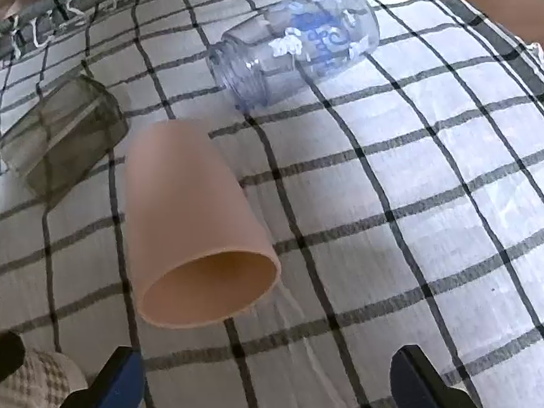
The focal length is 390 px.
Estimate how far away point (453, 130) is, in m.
0.261
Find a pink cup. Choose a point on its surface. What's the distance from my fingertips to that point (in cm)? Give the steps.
Where the fingertips would meet: pixel (270, 355), depth ≈ 12.9 cm
Pink cup: pixel (192, 225), depth ≈ 17.5 cm
Ahead = object depth - fingertip depth = 17.5 - 12.9 = 4.6 cm
Right of the fingertips ≈ -3.5 cm
Down from the fingertips ≈ -4.7 cm
Straight-line distance = √(ahead² + right² + down²) = √(4.6² + (-3.5)² + (-4.7)²) = 7.4 cm
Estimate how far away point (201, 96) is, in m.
0.305
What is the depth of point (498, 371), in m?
0.190
